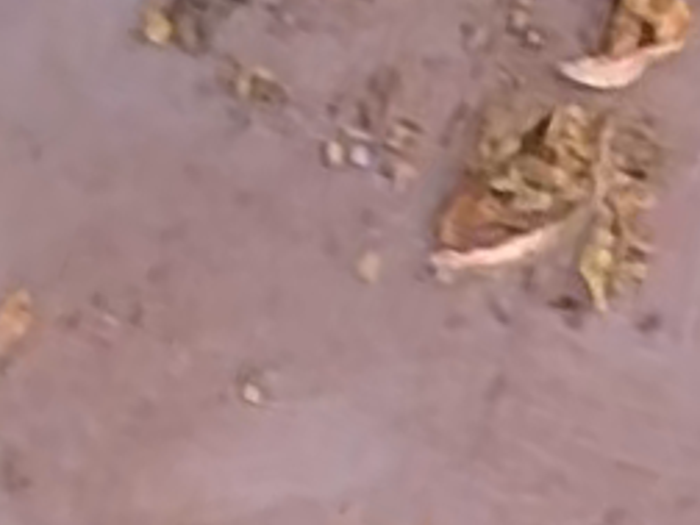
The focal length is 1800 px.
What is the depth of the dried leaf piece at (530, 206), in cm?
120.1
